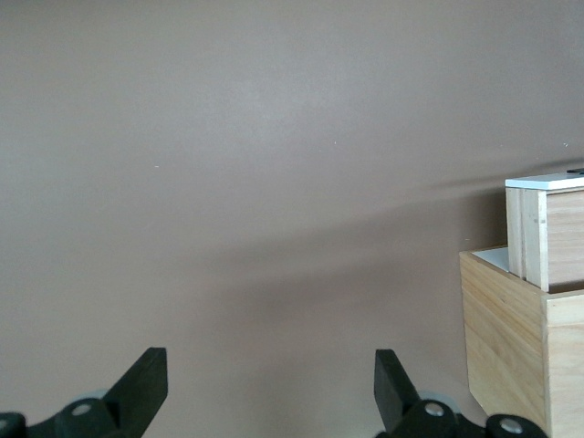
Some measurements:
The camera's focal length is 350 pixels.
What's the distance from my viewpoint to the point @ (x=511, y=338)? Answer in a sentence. It's 17.8 inches away.
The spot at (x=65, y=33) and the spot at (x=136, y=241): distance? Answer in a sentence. My estimate is 12.6 inches.
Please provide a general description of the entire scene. The photo shows a mostly bare, greyish wall with soft shadows cast across it. Pale wooden box-like furniture stands at the right edge, with a smaller section on top of a larger one. Two black gripper fingers extend into view from the bottom of the frame.
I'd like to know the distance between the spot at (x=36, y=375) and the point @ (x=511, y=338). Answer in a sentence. I'd say 29.8 inches.
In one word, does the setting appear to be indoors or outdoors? Indoors
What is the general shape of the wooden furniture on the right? Rectangular and box-like
